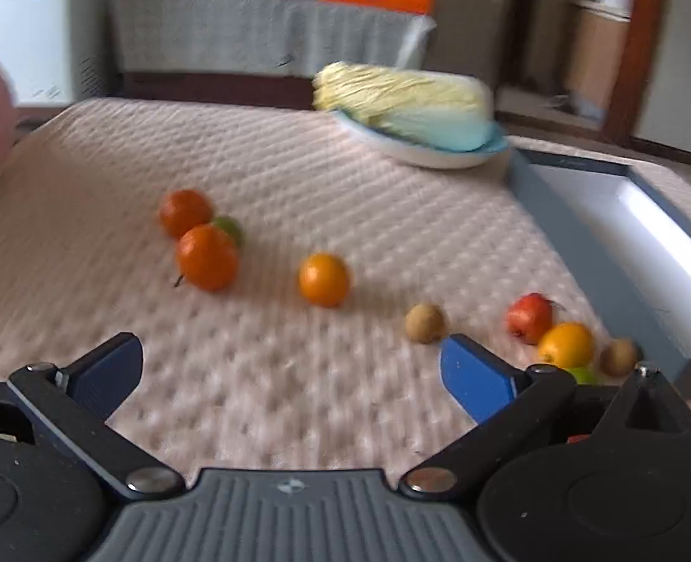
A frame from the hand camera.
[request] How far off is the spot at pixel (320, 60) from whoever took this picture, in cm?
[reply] 168.1
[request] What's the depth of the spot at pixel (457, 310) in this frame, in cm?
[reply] 30.8
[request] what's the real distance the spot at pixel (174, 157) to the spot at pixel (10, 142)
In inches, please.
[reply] 6.6
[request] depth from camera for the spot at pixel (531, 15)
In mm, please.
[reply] 3006
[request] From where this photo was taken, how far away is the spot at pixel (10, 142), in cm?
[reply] 34.9
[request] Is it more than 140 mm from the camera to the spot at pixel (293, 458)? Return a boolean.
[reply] True
